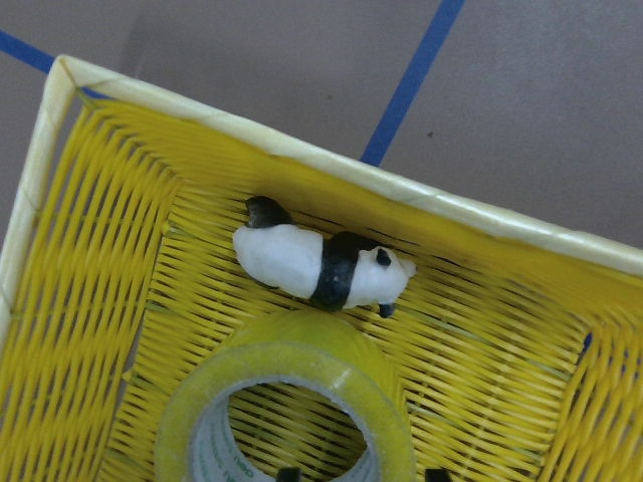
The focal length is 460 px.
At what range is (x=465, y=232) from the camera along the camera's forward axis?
17.8 cm

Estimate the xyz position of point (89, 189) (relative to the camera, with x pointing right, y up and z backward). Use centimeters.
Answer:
(-10.3, 2.2, -20.5)

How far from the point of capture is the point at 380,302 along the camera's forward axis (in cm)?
20.1

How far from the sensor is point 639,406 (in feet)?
0.635

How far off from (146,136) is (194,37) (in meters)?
0.072

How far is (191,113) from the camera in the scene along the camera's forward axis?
178 mm

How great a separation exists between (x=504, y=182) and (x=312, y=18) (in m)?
0.128

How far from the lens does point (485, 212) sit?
0.165m

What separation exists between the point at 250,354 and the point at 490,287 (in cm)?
12.2

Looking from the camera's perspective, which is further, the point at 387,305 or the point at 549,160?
the point at 549,160

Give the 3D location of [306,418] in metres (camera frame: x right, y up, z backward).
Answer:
(-0.008, -0.096, -0.247)

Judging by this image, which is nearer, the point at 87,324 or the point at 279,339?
the point at 279,339

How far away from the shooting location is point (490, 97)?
0.231 metres

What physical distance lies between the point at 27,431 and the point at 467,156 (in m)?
0.248

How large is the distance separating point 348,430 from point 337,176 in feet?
0.468

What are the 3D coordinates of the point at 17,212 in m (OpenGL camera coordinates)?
(-0.124, 0.011, -0.188)

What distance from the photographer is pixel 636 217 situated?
8.98 inches

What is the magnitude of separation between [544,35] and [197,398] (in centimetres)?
23.4

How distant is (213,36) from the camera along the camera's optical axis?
0.243 meters

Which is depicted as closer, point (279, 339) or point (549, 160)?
point (279, 339)

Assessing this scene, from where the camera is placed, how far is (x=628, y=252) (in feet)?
0.524
